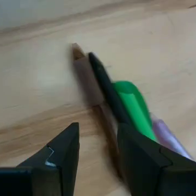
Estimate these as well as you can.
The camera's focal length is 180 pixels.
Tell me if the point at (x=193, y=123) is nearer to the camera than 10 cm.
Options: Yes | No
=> No
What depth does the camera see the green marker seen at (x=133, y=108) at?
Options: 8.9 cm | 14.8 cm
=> 14.8 cm
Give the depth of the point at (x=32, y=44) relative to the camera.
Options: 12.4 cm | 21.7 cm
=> 12.4 cm
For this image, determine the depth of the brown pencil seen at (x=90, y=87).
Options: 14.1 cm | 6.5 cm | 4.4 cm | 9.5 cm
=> 14.1 cm
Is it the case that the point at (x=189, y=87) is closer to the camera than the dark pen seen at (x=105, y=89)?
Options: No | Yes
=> No
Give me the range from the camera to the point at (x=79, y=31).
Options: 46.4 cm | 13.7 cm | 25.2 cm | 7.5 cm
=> 13.7 cm
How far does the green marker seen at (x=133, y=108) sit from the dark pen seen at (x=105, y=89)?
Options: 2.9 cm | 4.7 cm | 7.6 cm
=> 2.9 cm
